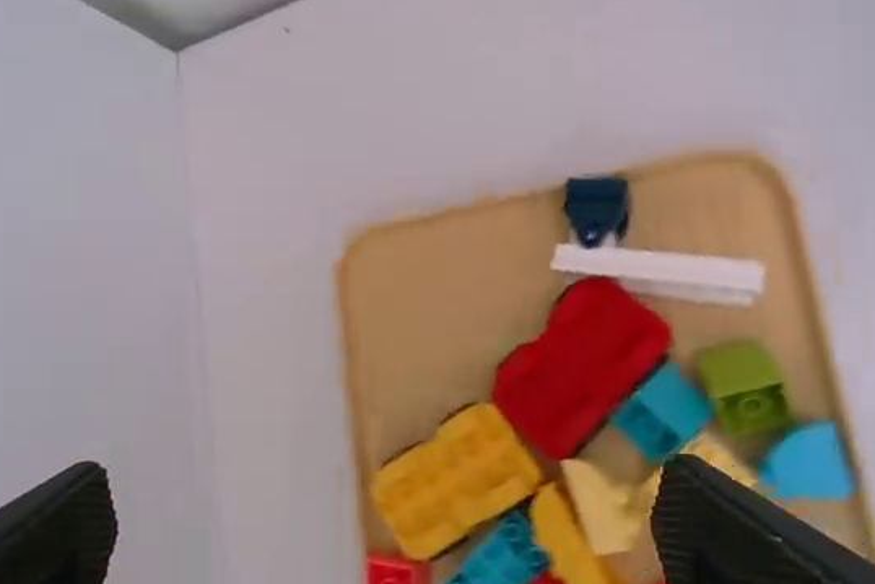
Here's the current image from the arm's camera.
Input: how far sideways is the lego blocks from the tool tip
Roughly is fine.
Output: 42 mm right
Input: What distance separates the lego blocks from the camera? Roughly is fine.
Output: 358 mm
